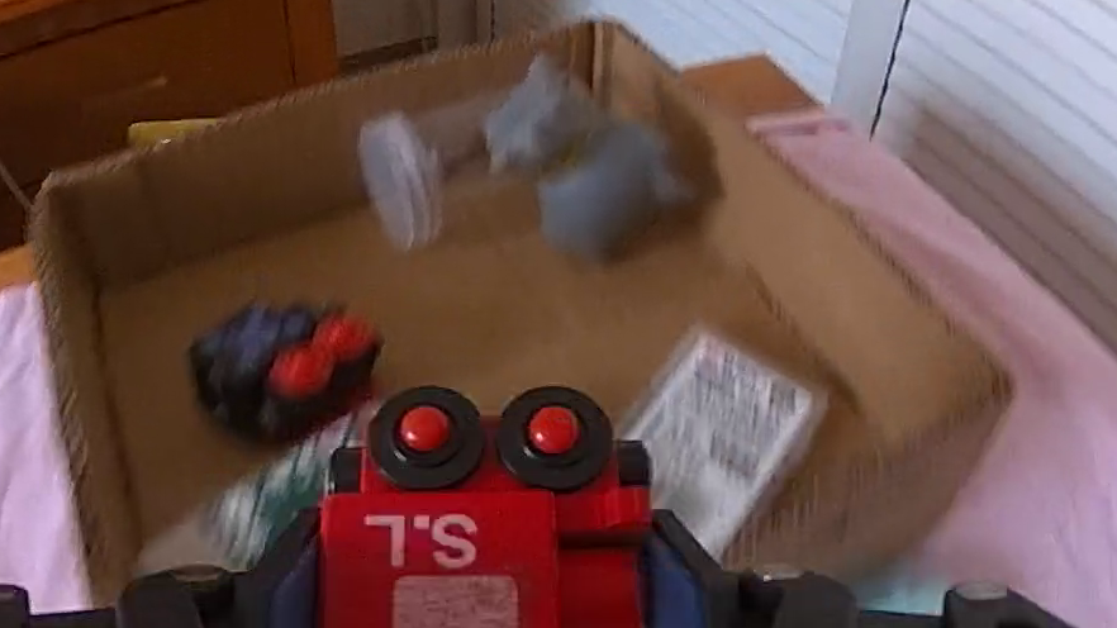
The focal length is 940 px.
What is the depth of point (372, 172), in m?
0.365
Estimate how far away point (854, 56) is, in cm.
67.3
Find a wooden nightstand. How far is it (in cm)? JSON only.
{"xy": [89, 18], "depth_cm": 77.8}
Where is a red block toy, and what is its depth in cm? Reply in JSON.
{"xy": [475, 543], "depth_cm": 12.8}
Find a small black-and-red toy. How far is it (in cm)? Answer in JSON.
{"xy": [271, 372], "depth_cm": 28.9}
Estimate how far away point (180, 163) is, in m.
0.346
